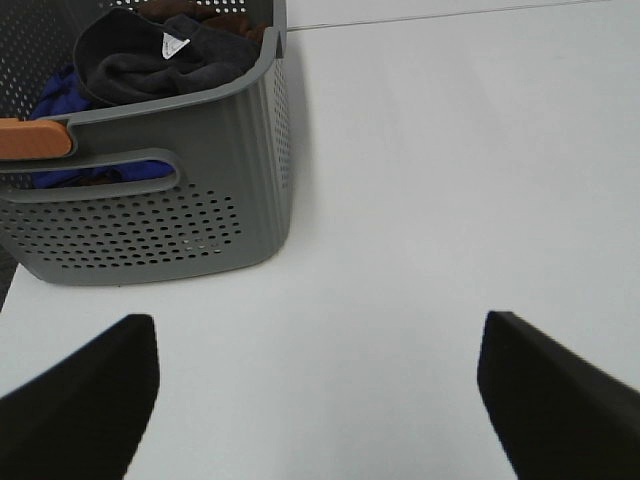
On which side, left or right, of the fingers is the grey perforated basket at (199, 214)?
Left.
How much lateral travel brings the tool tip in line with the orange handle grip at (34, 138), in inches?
Left 6.2 inches.
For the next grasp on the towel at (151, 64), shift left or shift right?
Left.
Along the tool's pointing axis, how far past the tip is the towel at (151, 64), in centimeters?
Approx. 37.6 centimeters.
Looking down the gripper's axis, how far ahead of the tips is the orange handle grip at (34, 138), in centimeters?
Approx. 17.8 centimeters.
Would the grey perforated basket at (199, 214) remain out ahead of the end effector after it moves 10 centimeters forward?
Yes.
